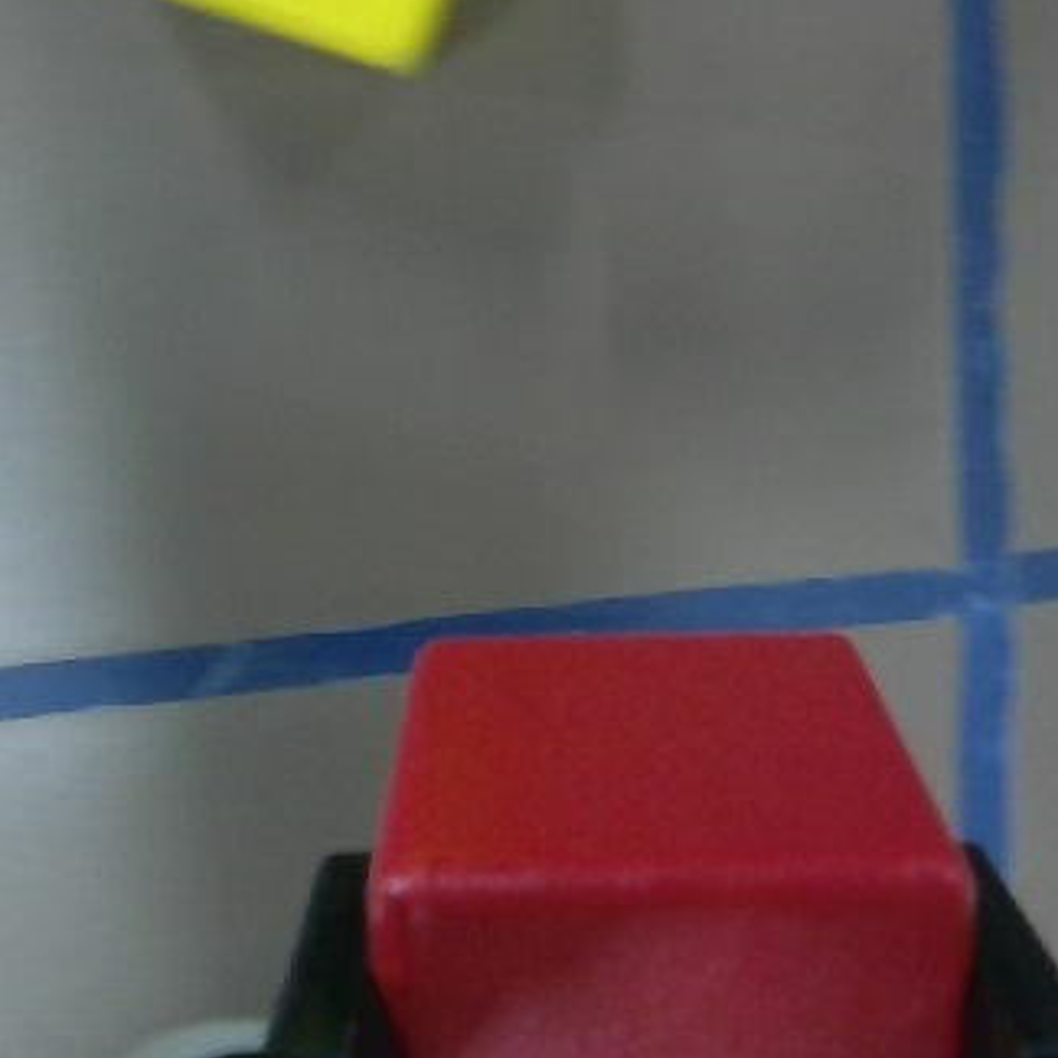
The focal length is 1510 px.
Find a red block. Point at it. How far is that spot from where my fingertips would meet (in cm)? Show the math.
Where the fingertips would meet: pixel (645, 931), depth ≈ 16.0 cm
Red block: pixel (667, 896), depth ≈ 13.0 cm
Forward = object depth − fingertip depth = 13.0 − 16.0 = -3.0 cm
Right of the fingertips ≈ 0.0 cm
Down from the fingertips ≈ -1.4 cm
Total distance = √(forward² + right² + down²) = √((-3.0)² + 0.0² + (-1.4)²) = 3.3 cm
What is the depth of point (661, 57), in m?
0.262
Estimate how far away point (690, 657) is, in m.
0.171
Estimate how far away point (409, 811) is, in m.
0.140
